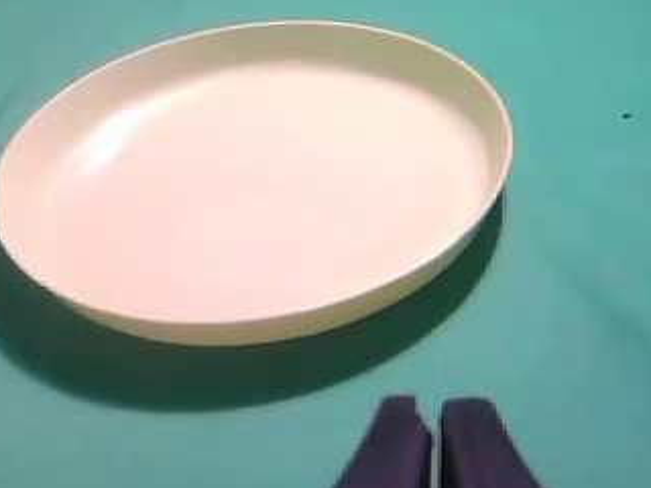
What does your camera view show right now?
A shallow, pale oval dish sits empty on a green surface, with the dark tips of your gripper visible at the bottom edge.
Which one is less deep in the scene, the point at 139,360 or the plate at 253,179?
The point at 139,360.
Checking: how far is the point at 139,360 from the plate at 253,179? No need to be exact.
93 millimetres.
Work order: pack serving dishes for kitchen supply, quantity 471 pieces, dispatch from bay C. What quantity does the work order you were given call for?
471 pieces
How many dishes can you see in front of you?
There is one dish.
